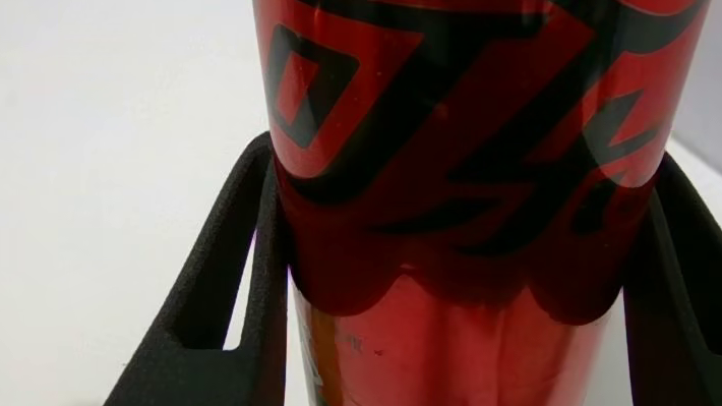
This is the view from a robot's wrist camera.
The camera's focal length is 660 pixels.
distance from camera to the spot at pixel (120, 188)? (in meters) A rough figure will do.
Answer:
0.38 meters
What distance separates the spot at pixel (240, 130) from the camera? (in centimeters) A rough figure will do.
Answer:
41 centimeters
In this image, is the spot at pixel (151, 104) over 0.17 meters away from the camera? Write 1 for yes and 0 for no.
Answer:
1
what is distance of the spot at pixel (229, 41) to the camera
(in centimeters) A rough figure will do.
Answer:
46 centimeters
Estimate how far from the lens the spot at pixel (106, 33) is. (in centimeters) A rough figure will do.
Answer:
47 centimeters
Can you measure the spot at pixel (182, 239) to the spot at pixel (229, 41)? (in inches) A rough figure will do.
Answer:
6 inches
